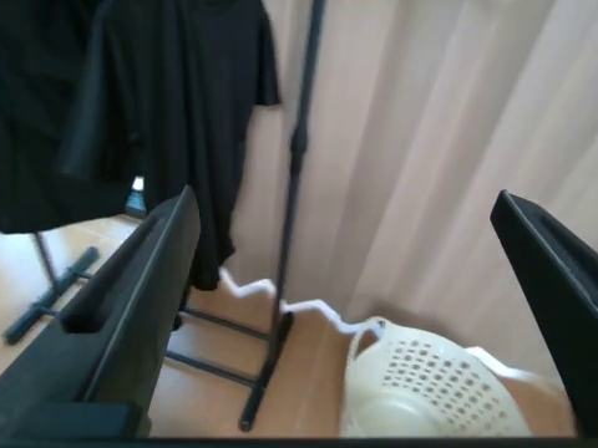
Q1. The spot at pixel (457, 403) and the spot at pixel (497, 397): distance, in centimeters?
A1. The distance is about 11.4 centimeters.

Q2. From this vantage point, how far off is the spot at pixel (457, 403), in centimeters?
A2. Its depth is about 100.7 centimeters.

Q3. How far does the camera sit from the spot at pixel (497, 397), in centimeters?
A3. I'd say 92.7 centimeters.

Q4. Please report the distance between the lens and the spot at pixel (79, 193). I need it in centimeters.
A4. Around 74.7 centimeters.

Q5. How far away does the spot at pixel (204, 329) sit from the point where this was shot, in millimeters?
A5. The spot at pixel (204, 329) sits about 1260 millimeters away.

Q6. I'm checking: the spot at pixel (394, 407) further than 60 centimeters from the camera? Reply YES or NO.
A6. YES

